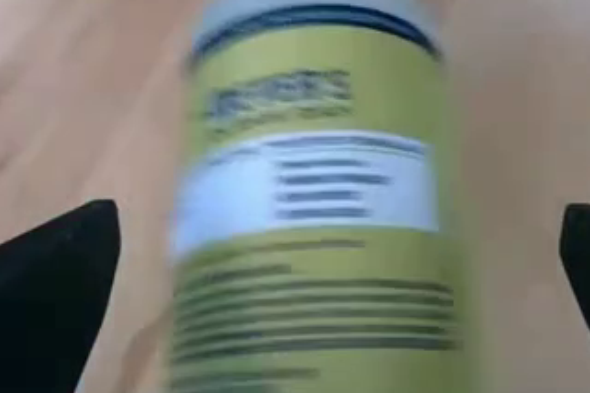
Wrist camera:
Measured left/right from the fingertips, the white label at column 310, row 178 sits 0.7cm to the left.
